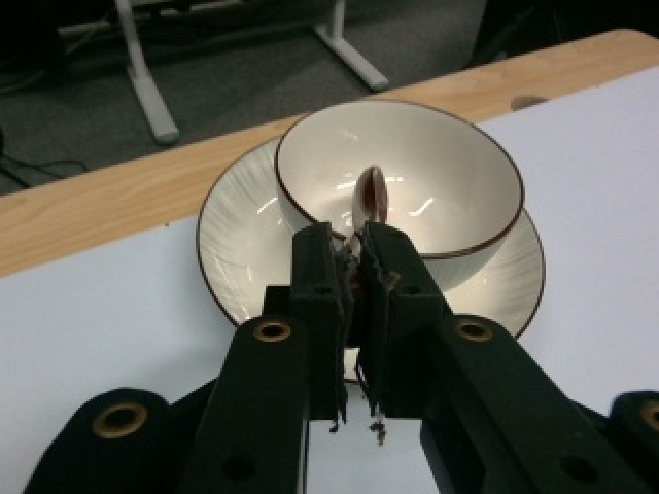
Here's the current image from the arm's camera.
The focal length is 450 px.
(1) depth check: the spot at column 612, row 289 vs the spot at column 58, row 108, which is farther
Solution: spot at column 58, row 108
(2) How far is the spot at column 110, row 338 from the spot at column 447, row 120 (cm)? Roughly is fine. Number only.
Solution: 21
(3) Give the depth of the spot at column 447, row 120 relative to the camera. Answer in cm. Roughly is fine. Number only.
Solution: 24
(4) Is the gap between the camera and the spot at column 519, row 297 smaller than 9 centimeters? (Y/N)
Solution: N.
